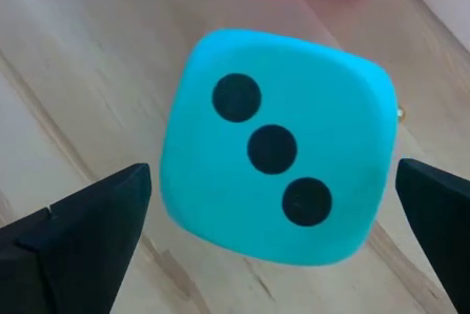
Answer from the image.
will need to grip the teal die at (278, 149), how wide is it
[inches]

Around 3.1 in, I'd say.

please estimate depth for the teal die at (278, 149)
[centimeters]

I'd estimate 11.9 cm.

